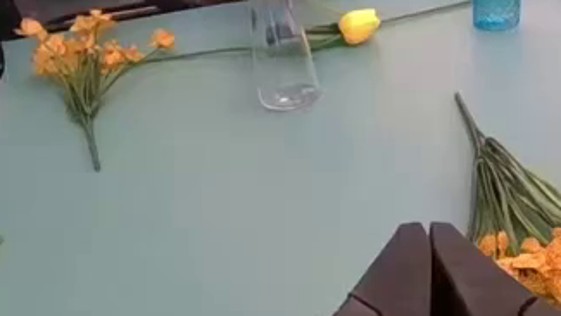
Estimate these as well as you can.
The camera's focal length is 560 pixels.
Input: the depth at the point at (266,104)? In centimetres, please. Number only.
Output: 55.1
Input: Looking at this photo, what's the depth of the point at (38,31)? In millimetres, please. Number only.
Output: 688
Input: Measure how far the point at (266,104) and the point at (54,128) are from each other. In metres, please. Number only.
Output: 0.210
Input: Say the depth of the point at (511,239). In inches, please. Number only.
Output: 12.2
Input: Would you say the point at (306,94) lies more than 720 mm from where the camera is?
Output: no
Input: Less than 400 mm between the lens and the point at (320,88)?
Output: no
